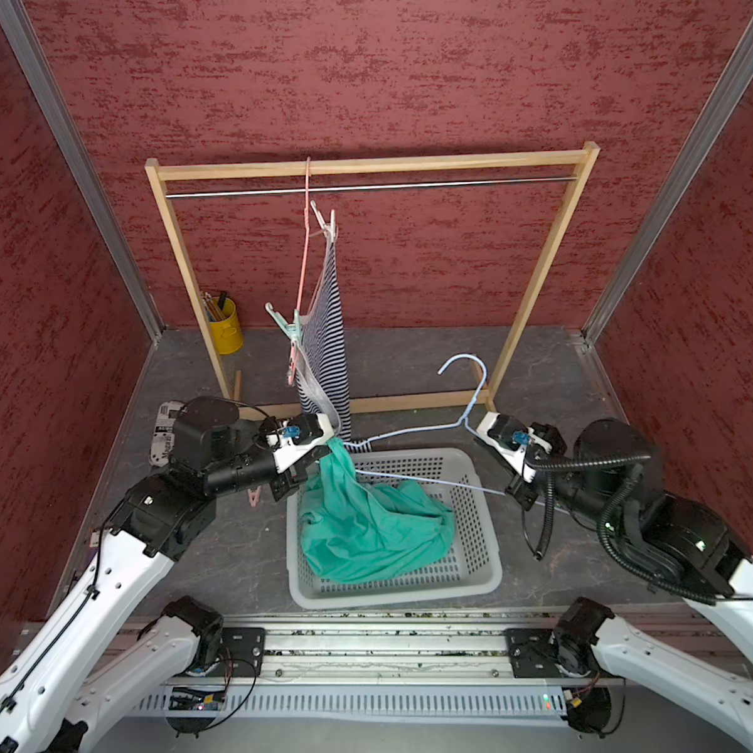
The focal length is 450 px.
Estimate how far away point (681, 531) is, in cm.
43.8
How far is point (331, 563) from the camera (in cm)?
78.3
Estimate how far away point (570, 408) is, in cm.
109.2
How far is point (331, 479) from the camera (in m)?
0.671
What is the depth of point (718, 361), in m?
0.842
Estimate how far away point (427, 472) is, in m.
0.912
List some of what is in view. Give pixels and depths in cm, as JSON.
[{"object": "mint clothespin lower striped", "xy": [293, 331], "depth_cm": 60.7}, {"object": "pink wire hanger", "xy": [291, 376], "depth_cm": 59.2}, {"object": "yellow pencil cup", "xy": [228, 339], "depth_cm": 112.3}]
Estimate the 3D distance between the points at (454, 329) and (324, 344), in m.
0.473
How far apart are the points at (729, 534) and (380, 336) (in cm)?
88.0
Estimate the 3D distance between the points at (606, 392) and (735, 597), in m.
0.828
